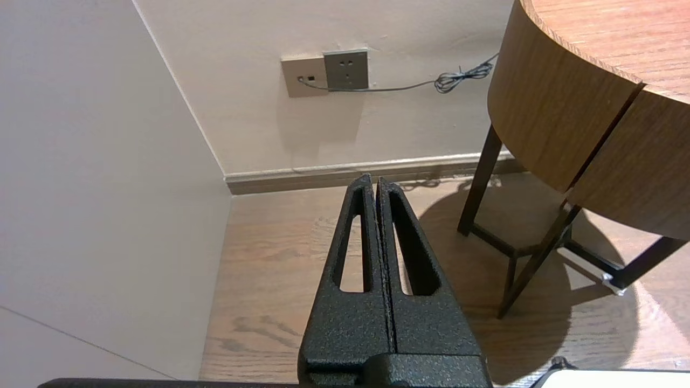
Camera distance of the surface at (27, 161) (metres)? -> 0.373 metres
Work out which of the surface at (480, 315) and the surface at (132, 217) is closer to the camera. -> the surface at (132, 217)
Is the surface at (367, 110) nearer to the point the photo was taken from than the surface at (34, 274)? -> no
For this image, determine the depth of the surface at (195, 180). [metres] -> 0.745 metres
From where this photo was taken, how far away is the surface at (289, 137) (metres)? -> 0.828 metres
